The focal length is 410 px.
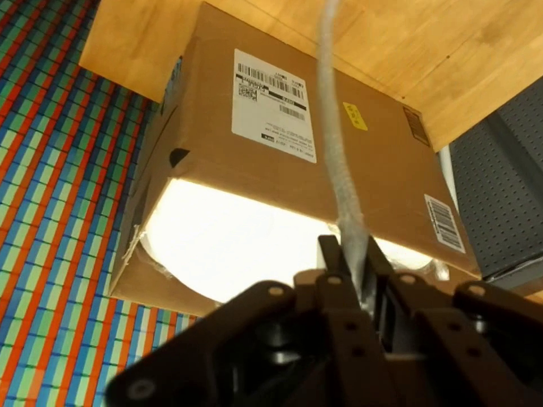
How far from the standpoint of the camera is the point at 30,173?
76.7cm

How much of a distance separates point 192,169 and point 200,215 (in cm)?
8.4

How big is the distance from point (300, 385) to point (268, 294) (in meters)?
0.03

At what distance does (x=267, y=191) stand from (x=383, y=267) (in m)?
0.26

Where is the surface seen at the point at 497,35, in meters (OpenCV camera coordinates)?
(0.322, -0.239, 0.592)

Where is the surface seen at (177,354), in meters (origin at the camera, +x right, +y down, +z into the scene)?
(-0.021, 0.034, 0.093)

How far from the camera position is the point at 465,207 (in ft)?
4.14

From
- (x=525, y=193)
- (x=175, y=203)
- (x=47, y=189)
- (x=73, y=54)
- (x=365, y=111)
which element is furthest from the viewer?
(x=525, y=193)

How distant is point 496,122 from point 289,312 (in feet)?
4.36

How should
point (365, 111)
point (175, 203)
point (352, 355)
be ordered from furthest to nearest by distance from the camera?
1. point (365, 111)
2. point (175, 203)
3. point (352, 355)

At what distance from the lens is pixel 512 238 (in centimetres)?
112.5

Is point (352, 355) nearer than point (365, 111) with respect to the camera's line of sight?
Yes

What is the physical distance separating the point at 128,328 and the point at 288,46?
54.7 centimetres

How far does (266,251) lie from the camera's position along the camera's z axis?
1.533ft

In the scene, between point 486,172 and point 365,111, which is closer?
point 365,111

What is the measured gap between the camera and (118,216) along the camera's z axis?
84.0 cm

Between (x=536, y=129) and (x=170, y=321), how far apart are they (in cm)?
116.6

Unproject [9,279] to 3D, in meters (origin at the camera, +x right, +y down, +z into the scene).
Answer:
(-0.416, 0.121, 0.659)

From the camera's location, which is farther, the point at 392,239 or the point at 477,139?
the point at 477,139

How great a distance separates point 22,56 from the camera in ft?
2.89

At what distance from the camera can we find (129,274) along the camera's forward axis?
1.777ft

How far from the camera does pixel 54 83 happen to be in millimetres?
896

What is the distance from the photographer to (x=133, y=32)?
57.8cm
